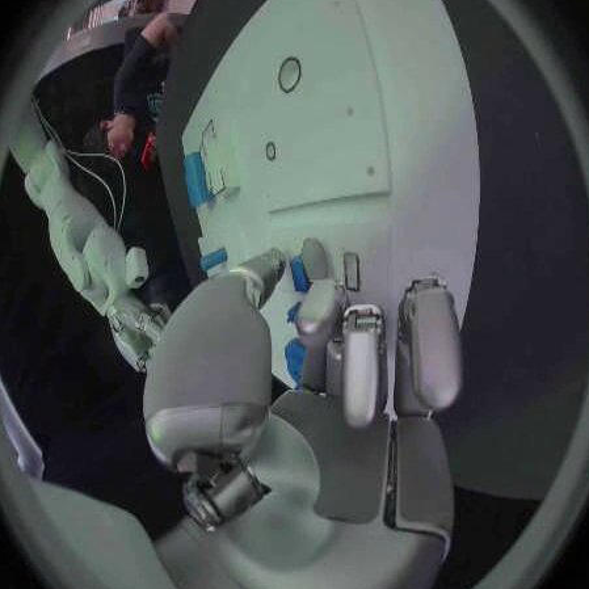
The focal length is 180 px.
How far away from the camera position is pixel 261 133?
0.132m

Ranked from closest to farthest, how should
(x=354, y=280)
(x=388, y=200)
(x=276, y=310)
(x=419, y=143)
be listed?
(x=419, y=143) < (x=388, y=200) < (x=354, y=280) < (x=276, y=310)

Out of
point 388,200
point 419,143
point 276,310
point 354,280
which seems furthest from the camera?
point 276,310

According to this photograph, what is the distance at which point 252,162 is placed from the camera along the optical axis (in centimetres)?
15.4

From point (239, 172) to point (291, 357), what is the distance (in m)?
0.189

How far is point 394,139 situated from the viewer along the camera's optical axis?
76 mm

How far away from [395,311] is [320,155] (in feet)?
0.331

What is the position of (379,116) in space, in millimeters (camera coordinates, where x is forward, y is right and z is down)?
(73, 47, -79)

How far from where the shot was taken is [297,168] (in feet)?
0.405

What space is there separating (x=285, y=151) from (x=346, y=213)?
6.3 centimetres

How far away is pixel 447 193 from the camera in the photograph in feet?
0.223

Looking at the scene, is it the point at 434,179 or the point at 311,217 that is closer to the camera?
the point at 434,179

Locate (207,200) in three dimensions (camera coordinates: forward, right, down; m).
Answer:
(0.245, -0.134, -0.117)

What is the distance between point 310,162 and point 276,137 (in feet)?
0.127

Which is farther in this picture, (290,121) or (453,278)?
(290,121)

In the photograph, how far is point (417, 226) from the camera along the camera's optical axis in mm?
87

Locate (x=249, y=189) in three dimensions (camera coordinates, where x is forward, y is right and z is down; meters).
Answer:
(0.175, -0.048, -0.089)

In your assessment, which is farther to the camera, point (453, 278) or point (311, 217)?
point (311, 217)

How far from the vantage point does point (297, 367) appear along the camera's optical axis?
0.228m

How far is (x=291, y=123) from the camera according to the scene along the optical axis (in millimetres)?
110

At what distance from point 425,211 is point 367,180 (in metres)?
0.037

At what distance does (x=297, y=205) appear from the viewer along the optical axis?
0.137 meters

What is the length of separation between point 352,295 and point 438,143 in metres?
0.102
